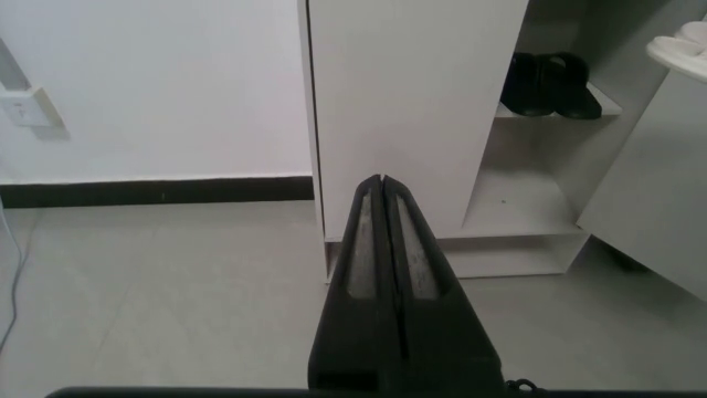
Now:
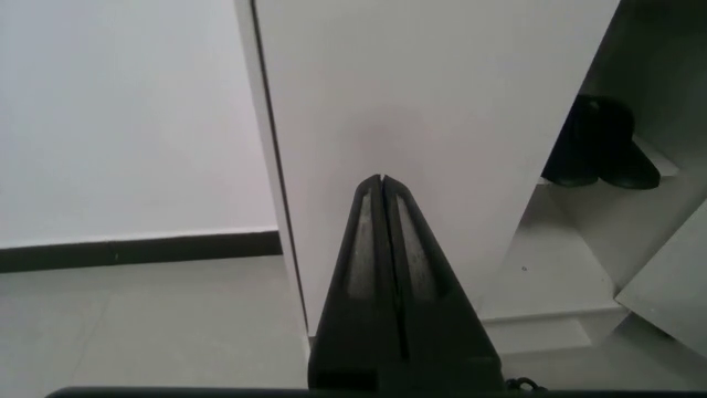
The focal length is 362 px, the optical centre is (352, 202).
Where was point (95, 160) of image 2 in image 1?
[156, 106]
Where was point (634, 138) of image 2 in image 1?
[588, 86]
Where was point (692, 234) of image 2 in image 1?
[625, 155]
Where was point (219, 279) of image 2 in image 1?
[248, 216]
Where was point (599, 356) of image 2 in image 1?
[567, 281]
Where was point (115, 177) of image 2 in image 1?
[170, 121]
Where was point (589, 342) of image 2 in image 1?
[557, 267]
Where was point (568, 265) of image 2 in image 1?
[540, 200]
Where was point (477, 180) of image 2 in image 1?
[456, 94]
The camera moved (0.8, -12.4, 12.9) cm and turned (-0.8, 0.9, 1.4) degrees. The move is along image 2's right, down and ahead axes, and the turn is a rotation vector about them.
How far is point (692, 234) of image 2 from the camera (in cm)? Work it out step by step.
Match in image 1: (625, 155)
Lens distortion: small
Corrected for the turn = (625, 155) rotated by (0.8, -0.9, -1.4) degrees = (615, 144)
Disparity in y = 144 - 234 = -90 px
Pixels from centre = 144 - 202 = -58 px
Depth = (focal length × move down - pixels from centre × move ahead) / disparity = (362 × (-12.4) - (-58) × 12.9) / (-90) = (-4488.8 - (-748.2)) / (-90) = -3740.6 / (-90) = 41.6 cm
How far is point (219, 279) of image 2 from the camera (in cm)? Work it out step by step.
Match in image 1: (248, 216)
Lens distortion: small
Corrected for the turn = (248, 216) rotated by (0.8, -0.9, -1.4) degrees = (242, 214)
Disparity in y = 214 - 279 = -65 px
Pixels from centre = 214 - 202 = 12 px
Depth = (focal length × move down - pixels from centre × move ahead) / disparity = (362 × (-12.4) - 12 × 12.9) / (-65) = (-4488.8 - 154.8) / (-65) = -4643.6 / (-65) = 71.4 cm
